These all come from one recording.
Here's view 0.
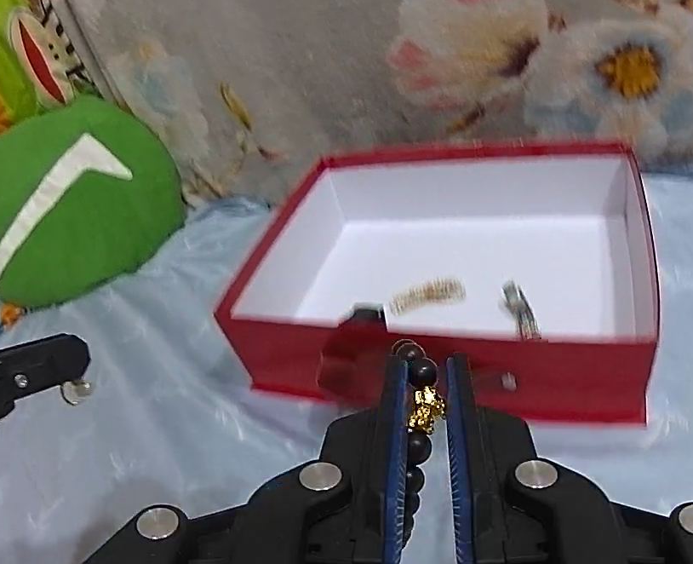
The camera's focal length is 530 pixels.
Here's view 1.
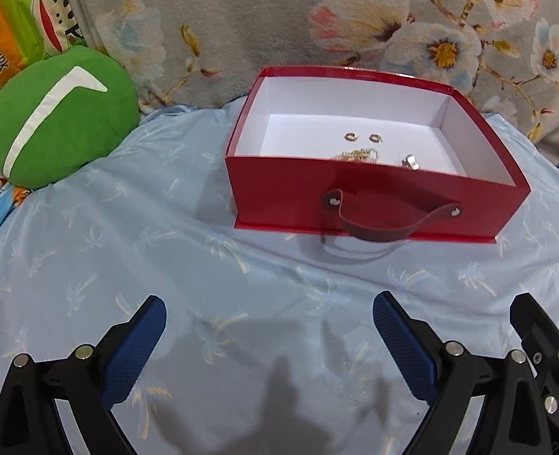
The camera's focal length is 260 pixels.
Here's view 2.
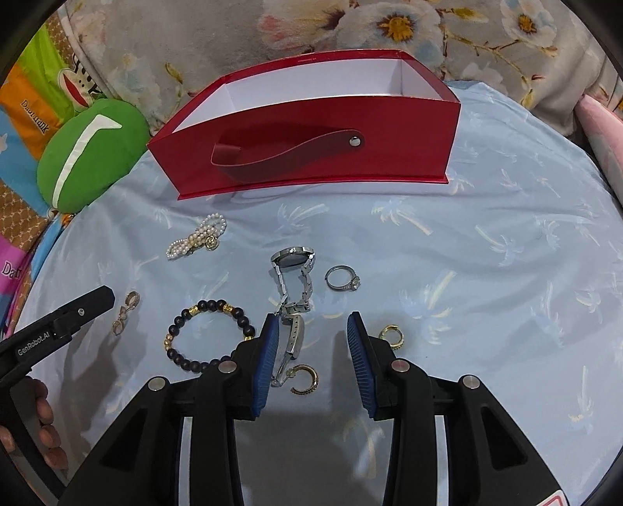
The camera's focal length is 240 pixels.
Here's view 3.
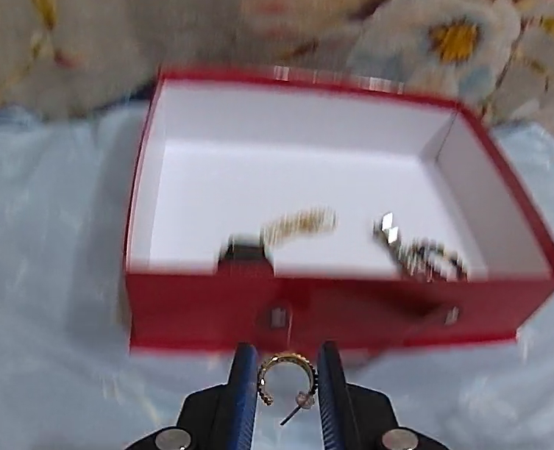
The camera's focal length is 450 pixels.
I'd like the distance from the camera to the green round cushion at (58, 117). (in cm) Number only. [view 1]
32.7

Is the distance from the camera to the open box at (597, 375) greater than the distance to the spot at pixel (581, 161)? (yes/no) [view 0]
no

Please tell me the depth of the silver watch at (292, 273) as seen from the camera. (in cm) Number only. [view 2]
17.2

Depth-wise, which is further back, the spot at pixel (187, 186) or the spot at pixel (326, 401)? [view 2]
spot at pixel (187, 186)

